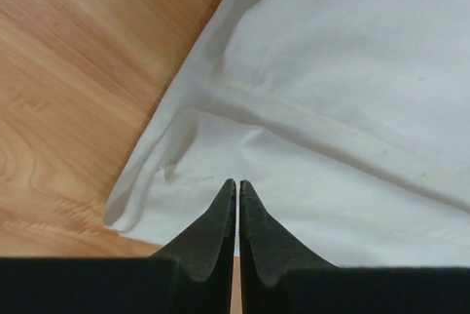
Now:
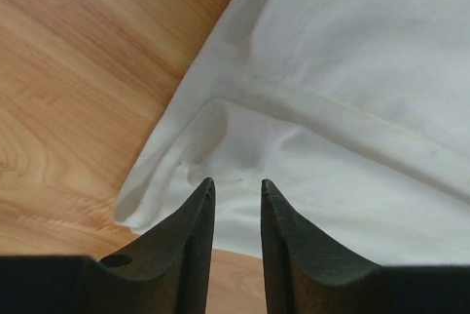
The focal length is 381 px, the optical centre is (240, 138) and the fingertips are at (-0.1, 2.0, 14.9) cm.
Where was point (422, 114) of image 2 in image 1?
[372, 118]
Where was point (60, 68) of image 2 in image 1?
[52, 78]
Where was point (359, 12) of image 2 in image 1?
[313, 32]
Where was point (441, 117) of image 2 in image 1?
[388, 120]
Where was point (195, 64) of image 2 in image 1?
[175, 77]
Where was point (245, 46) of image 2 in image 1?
[220, 61]
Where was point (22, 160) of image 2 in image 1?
[11, 165]
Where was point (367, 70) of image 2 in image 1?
[322, 81]
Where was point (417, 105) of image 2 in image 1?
[368, 110]
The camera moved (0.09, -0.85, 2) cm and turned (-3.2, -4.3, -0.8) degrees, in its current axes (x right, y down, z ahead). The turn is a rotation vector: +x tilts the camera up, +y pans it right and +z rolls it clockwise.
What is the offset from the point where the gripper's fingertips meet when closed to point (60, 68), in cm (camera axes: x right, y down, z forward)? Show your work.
Match in image 1: (52, 78)
Lens distortion: small
Corrected for the turn = (52, 78) rotated by (3.2, 4.3, 0.8) degrees = (86, 56)
Parallax in x = 86 − 60 = 26 px
Pixels from centre = 86 − 240 = -154 px
Depth = (focal length × move right − pixels from centre × move ahead) ÷ parallax = (381 × 0.09 − (-154) × 2) ÷ 26 = (34.29 − (-308)) ÷ 26 = 342.29 ÷ 26 = 13.2 cm
Right of the camera = (x − centre x) × depth ÷ focal length = (60 − 240) × 13.2 ÷ 381 = -6.2 cm
Down from the camera = (y − centre y) × depth ÷ focal length = (68 − 138) × 13.2 ÷ 381 = -2.4 cm
Offset = (right, down, depth) − fingertips = (-6.2, -2.4, 13.2) − (-0.1, 2.0, 14.9) = (-6.1, -4.4, -1.7) cm
Would closing now pinch that exact spot? no
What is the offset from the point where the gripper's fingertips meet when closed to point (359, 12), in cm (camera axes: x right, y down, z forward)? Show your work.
Match in image 1: (313, 32)
Lens distortion: small
Corrected for the turn = (313, 32) rotated by (3.2, 4.3, 0.8) degrees = (346, 8)
Parallax in x = 346 − 359 = -13 px
Pixels from centre = 346 − 240 = 106 px
Depth = (focal length × move right − pixels from centre × move ahead) ÷ parallax = (381 × 0.09 − 106 × 2) ÷ (-13) = (34.29 − 212) ÷ (-13) = -177.71 ÷ (-13) = 13.7 cm
Right of the camera = (x − centre x) × depth ÷ focal length = (359 − 240) × 13.7 ÷ 381 = 4.3 cm
Down from the camera = (y − centre y) × depth ÷ focal length = (12 − 138) × 13.7 ÷ 381 = -4.5 cm
Offset = (right, down, depth) − fingertips = (4.3, -4.5, 13.7) − (-0.1, 2.0, 14.9) = (4.4, -6.5, -1.2) cm
Would closing now pinch that exact spot? no
